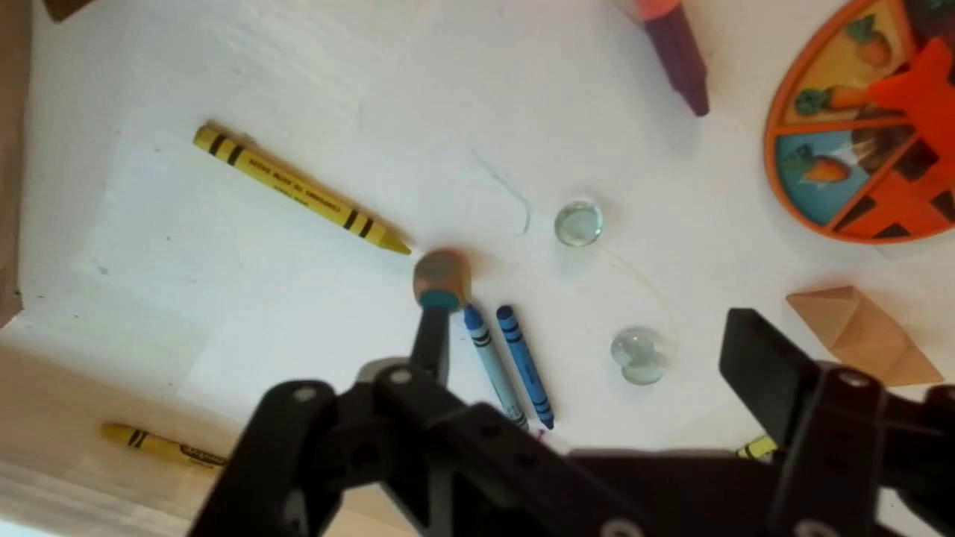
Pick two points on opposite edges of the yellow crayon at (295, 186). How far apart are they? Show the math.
True size ~ 8.5 cm
Endpoints: (197, 132), (409, 250)
Size in the image = sqrt((409 - 197)**2 + (250 - 132)**2) = 243 px
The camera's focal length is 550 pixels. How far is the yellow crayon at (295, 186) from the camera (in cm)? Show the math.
Distance = focal length * true size / size in the image = 550 * 8.5 / 243 = 19.2 cm
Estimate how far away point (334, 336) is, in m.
0.257
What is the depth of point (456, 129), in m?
0.187
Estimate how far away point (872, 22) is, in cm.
15.6
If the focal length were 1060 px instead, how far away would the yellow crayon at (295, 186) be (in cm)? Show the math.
Distance = focal length * true size / size in the image = 1060 * 8.5 / 243 = 37.1 cm
